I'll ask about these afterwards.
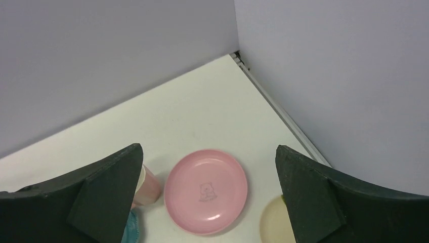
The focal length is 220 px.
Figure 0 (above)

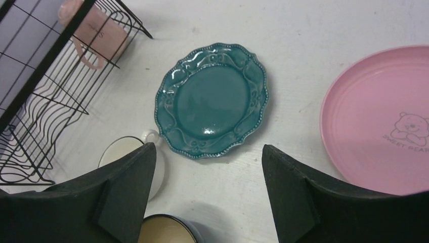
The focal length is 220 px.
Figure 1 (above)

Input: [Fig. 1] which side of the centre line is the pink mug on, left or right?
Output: left
